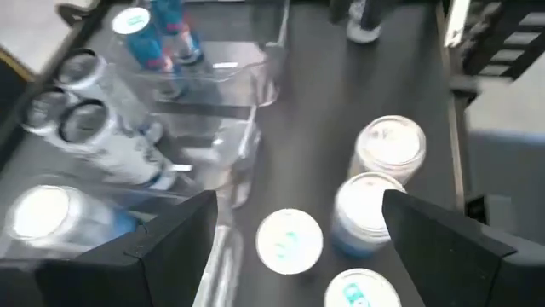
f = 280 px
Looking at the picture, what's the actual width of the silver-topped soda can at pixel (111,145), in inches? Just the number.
2.0
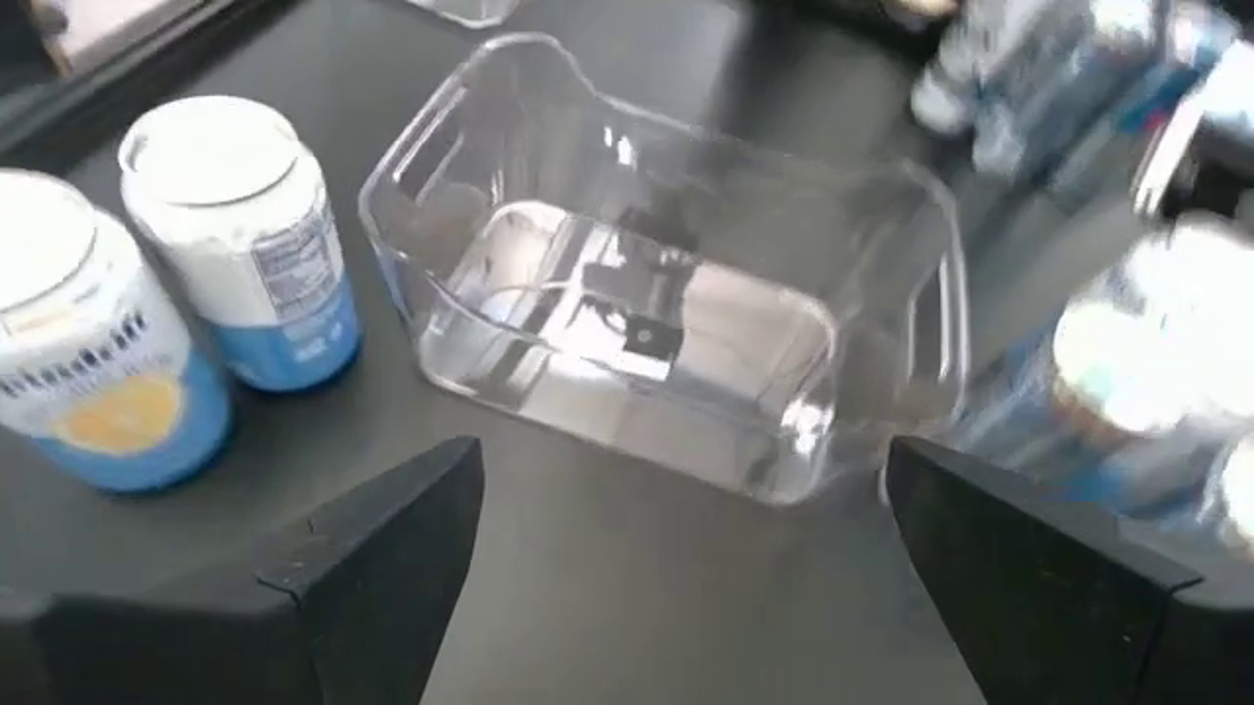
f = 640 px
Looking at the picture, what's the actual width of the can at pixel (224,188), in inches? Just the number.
2.4
